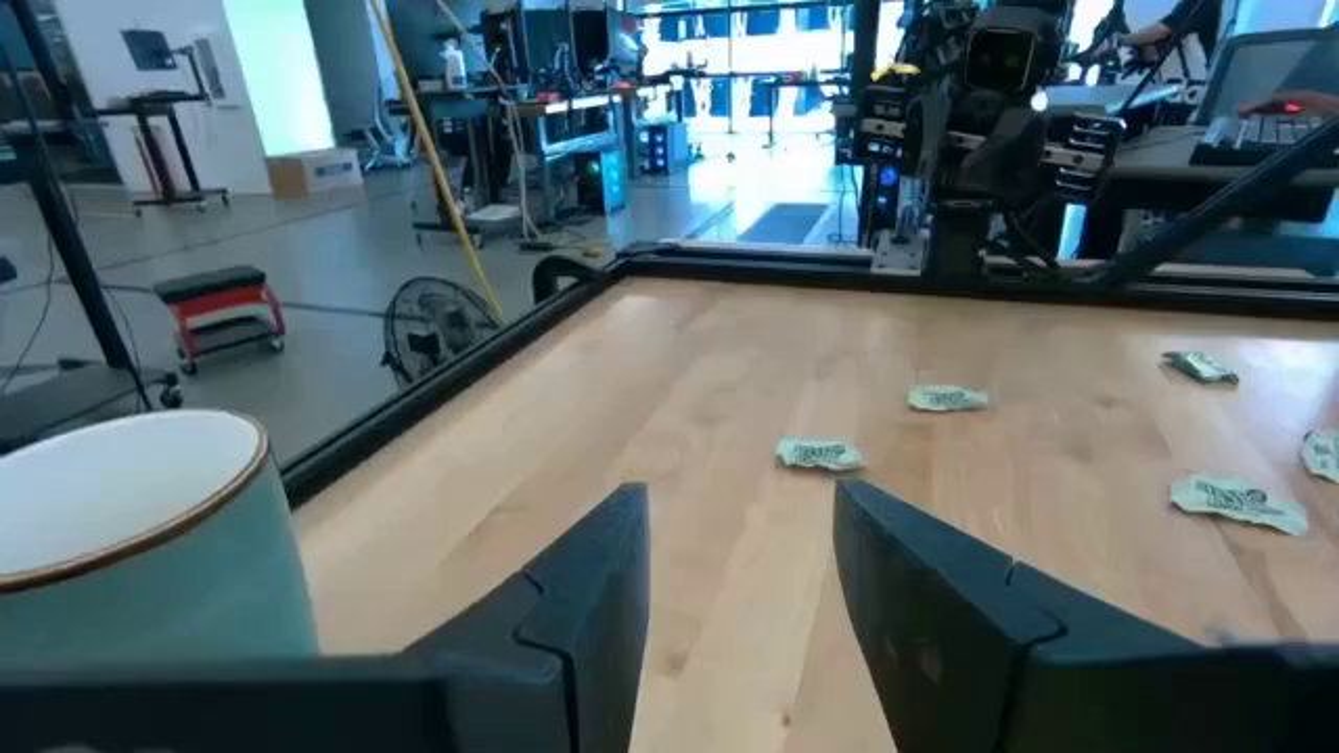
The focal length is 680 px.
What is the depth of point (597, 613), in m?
0.066
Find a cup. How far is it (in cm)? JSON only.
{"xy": [151, 563], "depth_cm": 18.0}
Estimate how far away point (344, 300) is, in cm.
349.8
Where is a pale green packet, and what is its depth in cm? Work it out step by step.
Pixel: (806, 452)
Edges: (776, 449), (862, 458)
Size in the image = sqrt((862 - 776)^2 + (458 - 449)^2) = 86 px
True size: about 5.1 cm
Depth = focal length * true size / size in the image = 680 * 5.1 / 86 = 40.3 cm
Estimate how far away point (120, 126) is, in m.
4.654
